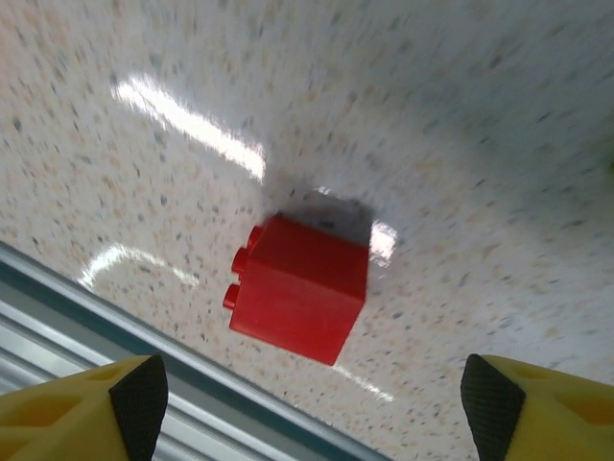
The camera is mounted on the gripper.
**Question:** How much more forward travel do the fingers need to be level with the red lego at (x=297, y=300)?
**Answer:** 2.8 centimetres.

**Question:** How far across, left or right, is the red lego at (x=297, y=300) from the jaws?
**Answer:** 0.5 centimetres to the left.

**Question:** In the end effector's frame, what's the up/down move from the current aim to the red lego at (x=297, y=300)?
**Answer:** 0.2 centimetres up.

